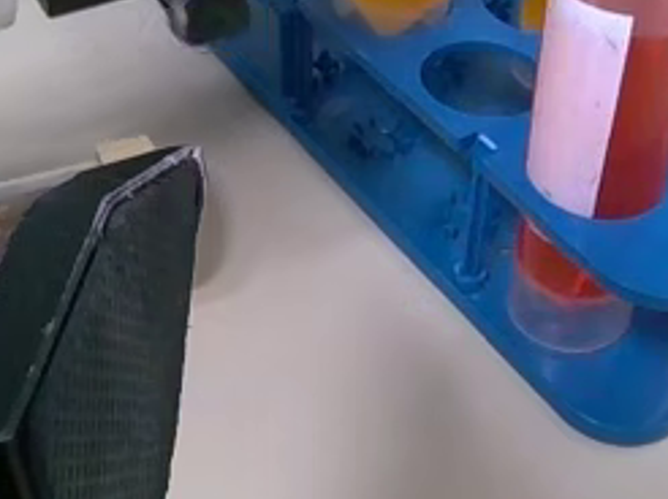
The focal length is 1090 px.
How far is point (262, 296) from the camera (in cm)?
23.4
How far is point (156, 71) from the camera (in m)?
0.29
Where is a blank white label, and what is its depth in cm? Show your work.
Location: (582, 61)
Edge pixels: (535, 94), (616, 106)
Size in the image = sqrt((616 - 535)^2 + (106 - 94)^2) = 82 px
True size: about 1.4 cm
Depth = focal length * true size / size in the image = 1090 * 1.4 / 82 = 18.6 cm
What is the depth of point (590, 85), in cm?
17.6
